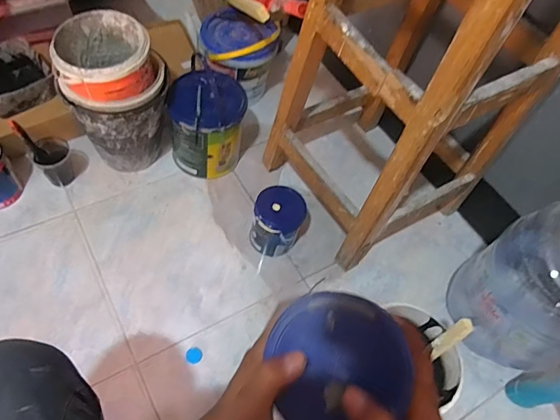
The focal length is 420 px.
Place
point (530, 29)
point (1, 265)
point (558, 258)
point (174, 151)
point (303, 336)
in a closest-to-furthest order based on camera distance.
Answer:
point (303, 336) < point (558, 258) < point (530, 29) < point (1, 265) < point (174, 151)

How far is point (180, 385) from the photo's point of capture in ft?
2.51

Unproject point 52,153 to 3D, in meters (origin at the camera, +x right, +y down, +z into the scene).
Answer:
(-0.523, -0.130, 0.926)

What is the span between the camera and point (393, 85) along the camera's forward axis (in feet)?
2.12

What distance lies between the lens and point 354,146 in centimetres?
118.6

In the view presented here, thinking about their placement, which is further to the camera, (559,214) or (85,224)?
(85,224)

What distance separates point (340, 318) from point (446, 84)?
39.3 centimetres

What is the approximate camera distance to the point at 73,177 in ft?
3.18

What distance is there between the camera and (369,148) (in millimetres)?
1191

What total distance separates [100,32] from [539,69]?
814mm

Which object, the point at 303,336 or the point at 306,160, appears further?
the point at 306,160

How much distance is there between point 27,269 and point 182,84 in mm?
523

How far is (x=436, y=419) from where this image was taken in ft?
1.07

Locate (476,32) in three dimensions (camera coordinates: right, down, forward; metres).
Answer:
(0.230, -0.208, 0.509)

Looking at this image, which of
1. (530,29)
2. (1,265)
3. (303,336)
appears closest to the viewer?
(303,336)

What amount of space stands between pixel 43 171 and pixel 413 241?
0.89m

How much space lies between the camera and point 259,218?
872 millimetres

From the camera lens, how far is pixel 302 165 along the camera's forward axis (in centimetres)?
92.5

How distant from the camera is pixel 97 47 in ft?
2.86

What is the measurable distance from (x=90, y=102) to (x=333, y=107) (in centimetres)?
54.6

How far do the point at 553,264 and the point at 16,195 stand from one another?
1.08 meters

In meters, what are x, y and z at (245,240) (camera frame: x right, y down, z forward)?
(-0.082, 0.072, 0.965)

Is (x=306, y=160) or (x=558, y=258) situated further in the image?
(x=306, y=160)
